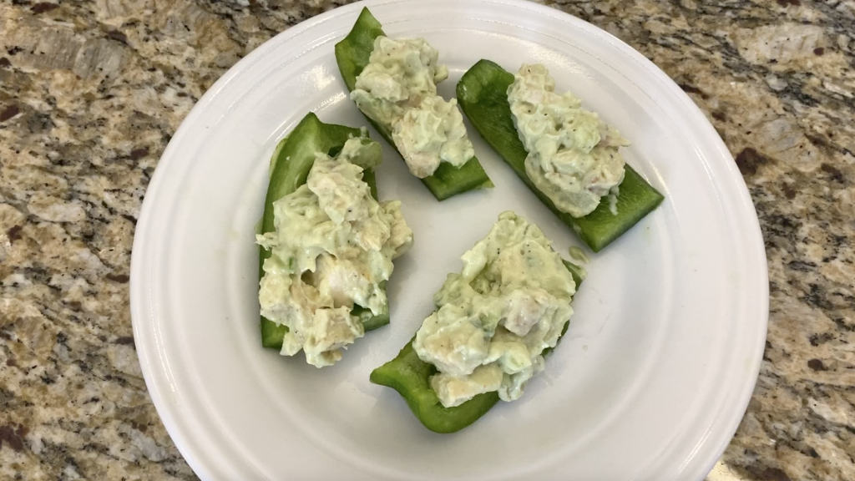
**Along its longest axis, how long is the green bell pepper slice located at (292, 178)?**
About 0.092 m.

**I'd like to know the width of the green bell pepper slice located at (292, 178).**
Something like 0.043 m.

